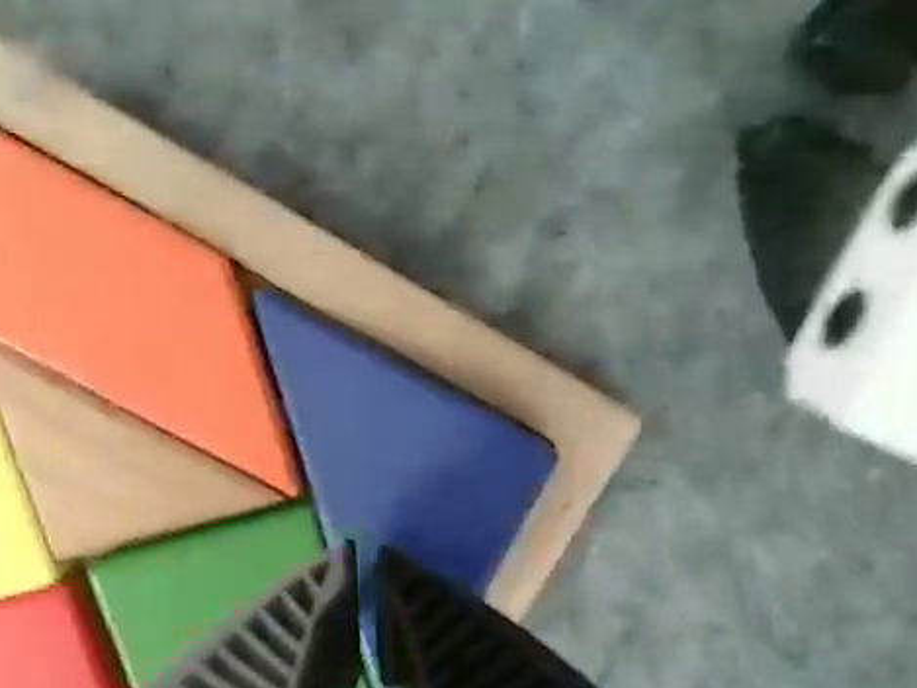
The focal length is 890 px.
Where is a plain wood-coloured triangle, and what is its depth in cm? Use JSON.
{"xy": [112, 483], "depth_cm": 12.4}
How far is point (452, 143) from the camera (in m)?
0.123
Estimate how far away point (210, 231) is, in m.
0.117
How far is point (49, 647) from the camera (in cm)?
12.8
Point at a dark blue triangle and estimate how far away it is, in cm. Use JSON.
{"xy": [421, 470], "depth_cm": 12.2}
